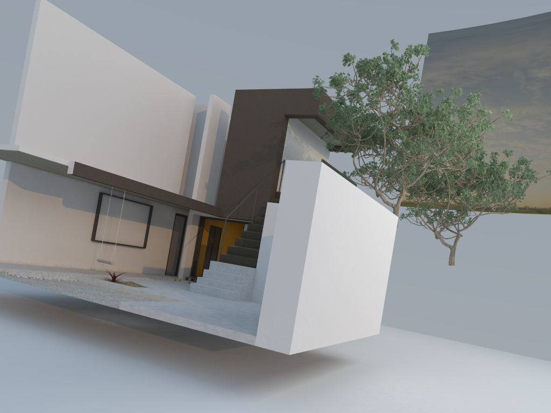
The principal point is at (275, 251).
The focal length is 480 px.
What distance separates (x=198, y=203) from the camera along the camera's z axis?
12.9 metres

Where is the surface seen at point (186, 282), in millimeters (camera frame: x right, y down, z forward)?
(-2575, 893, 13820)

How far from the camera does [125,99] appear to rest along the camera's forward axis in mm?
12669

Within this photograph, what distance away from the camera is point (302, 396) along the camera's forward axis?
6369mm

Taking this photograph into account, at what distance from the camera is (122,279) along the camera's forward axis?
10.4m

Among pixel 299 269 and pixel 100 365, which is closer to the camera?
pixel 299 269

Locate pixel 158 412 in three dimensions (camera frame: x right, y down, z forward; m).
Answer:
(-1.19, 1.64, 4.85)

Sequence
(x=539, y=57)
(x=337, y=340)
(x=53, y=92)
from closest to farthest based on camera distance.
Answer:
(x=337, y=340) → (x=53, y=92) → (x=539, y=57)

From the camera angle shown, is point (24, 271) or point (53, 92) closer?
point (24, 271)

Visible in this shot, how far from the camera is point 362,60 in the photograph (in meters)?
9.04

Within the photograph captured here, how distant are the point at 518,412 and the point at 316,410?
12.6 feet

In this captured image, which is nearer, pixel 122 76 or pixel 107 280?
pixel 107 280

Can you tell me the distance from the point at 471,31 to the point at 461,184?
437 inches

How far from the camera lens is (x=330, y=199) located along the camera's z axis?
6.15 meters

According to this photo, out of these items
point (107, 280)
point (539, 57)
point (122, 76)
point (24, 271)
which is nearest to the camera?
point (24, 271)

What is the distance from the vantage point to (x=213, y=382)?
631cm

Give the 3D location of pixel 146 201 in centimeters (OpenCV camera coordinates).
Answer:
(-378, -146, 1389)

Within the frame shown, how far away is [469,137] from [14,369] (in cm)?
978

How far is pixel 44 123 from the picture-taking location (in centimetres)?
1072

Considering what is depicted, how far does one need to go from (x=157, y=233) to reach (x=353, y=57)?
304 inches

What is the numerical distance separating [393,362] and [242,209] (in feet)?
19.4

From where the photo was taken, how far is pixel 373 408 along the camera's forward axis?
633 centimetres

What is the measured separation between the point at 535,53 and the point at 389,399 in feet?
65.8
